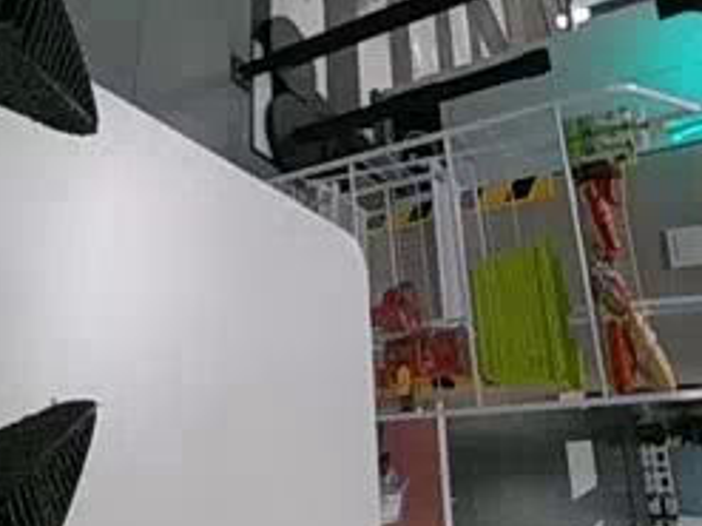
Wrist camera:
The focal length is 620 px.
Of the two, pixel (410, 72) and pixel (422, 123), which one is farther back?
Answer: pixel (410, 72)
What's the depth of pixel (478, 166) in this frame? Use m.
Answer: 1.84
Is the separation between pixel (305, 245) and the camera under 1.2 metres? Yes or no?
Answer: Yes.
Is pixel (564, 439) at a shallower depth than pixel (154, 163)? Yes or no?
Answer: No.
